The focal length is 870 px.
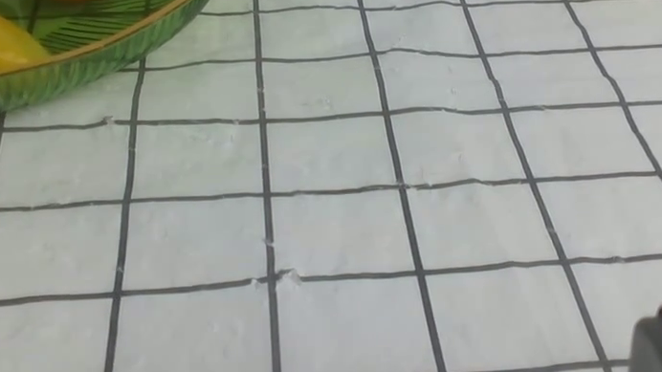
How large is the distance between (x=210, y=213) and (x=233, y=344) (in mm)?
54

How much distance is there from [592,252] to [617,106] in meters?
0.080

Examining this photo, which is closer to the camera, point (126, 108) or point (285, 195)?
point (285, 195)

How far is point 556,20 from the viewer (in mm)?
377

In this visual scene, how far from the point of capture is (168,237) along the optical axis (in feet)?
0.932

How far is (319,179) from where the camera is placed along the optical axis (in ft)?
0.997

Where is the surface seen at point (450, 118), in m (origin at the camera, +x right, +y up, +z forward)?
(0.045, 0.026, 0.328)

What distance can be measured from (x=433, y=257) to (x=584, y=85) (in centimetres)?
11.4

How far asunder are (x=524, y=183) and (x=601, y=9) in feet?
0.406

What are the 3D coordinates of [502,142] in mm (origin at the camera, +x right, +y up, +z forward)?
(63, 16, 318)

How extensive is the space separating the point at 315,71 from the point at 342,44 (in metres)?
0.022

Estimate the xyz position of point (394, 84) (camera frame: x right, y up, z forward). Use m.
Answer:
(0.025, 0.040, 0.342)

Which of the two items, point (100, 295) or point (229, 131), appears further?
point (229, 131)

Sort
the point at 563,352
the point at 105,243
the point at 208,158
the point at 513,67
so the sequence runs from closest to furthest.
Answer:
1. the point at 563,352
2. the point at 105,243
3. the point at 208,158
4. the point at 513,67

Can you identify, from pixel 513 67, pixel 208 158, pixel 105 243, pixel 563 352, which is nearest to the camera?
pixel 563 352

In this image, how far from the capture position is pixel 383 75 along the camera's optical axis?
0.348m

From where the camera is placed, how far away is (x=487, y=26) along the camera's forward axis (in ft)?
1.223

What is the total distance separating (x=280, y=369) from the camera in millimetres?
248

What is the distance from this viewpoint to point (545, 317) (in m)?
0.261

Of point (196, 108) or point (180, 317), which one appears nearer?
point (180, 317)

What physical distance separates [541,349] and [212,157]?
0.133 metres

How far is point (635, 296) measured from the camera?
267mm

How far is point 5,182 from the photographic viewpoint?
30.2 centimetres
